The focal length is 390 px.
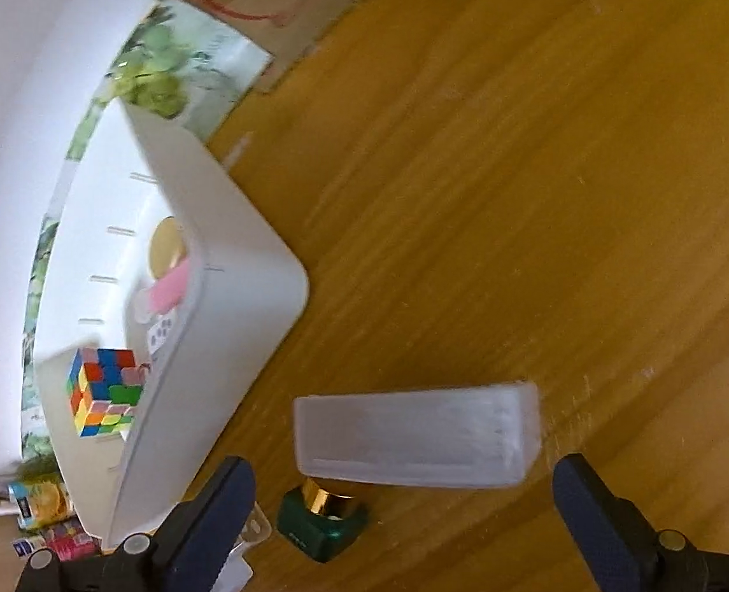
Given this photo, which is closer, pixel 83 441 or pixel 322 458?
pixel 322 458

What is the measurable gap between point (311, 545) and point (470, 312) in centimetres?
13.7

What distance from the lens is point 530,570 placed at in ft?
0.468

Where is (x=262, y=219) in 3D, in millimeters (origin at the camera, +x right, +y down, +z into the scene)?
(-63, -48, 236)

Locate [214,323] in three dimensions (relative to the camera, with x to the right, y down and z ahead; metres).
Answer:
(-0.067, 0.011, 0.166)

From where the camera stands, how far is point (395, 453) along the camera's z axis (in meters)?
0.124

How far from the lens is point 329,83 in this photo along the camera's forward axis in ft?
0.765

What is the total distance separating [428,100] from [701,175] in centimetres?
14.3

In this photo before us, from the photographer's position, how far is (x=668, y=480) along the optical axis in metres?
0.117

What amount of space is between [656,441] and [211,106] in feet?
1.260

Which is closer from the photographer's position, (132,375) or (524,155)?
(524,155)

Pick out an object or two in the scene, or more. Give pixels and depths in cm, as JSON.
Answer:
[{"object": "frosted plastic box", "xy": [415, 433], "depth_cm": 12.1}, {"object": "green box", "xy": [323, 521], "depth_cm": 16.6}]

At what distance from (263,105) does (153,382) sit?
210mm

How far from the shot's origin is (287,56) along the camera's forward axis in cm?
25.7

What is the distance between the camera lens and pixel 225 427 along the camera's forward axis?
0.837 feet

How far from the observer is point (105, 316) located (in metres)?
0.378

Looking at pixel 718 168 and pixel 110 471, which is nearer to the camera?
pixel 718 168

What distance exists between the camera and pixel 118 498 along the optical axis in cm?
19.6
